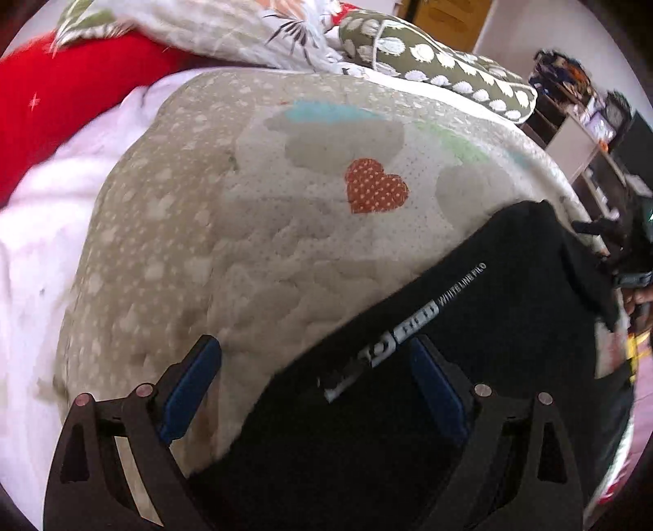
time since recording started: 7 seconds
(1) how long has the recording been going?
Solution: it's been going for 7 seconds.
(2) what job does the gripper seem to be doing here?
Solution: handling or folding clothing
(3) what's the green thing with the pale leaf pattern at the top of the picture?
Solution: a pillow
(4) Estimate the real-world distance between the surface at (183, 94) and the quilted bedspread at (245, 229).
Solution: ~20.9 cm
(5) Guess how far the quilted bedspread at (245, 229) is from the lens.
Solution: ~13.0 cm
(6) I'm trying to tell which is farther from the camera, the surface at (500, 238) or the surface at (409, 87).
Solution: The surface at (409, 87)
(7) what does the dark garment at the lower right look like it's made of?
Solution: it looks like soft black fabric.
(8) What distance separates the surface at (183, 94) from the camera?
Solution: ~19.8 cm
